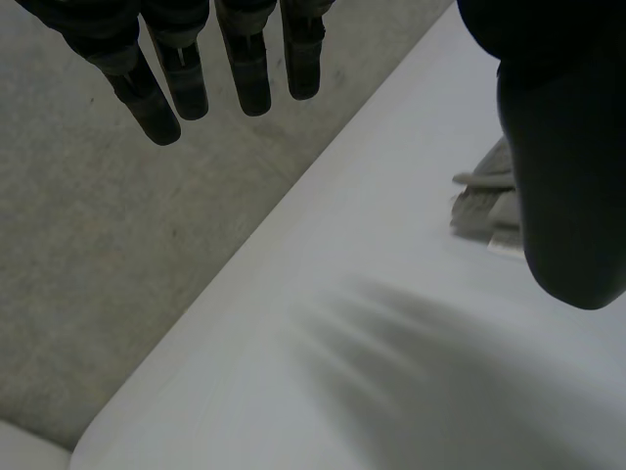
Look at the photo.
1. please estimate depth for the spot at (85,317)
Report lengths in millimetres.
The spot at (85,317) sits about 585 millimetres away.
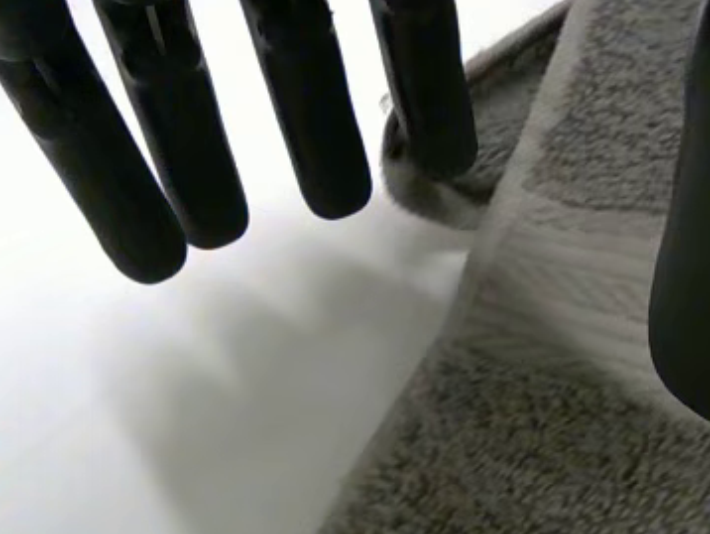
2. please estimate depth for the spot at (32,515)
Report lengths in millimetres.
The spot at (32,515) sits about 198 millimetres away.
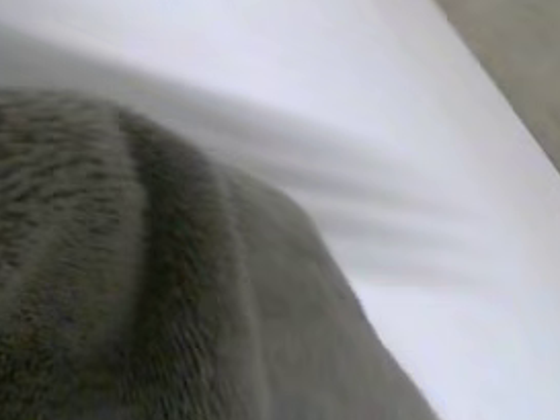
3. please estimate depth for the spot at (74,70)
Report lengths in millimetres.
The spot at (74,70) sits about 375 millimetres away.
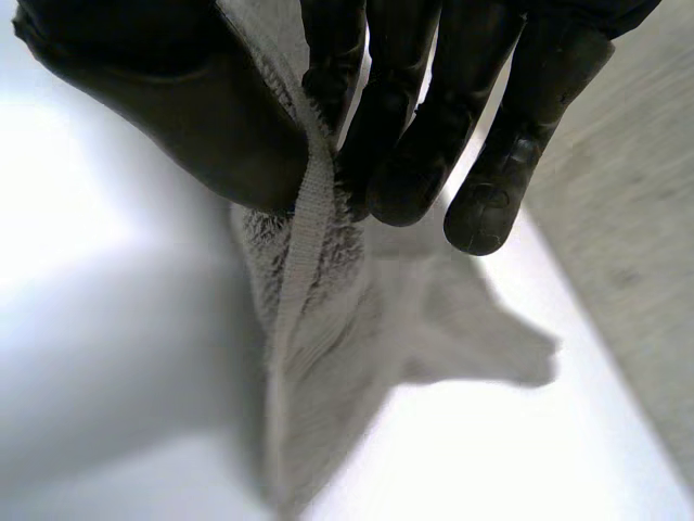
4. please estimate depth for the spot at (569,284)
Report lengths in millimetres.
The spot at (569,284) sits about 637 millimetres away.
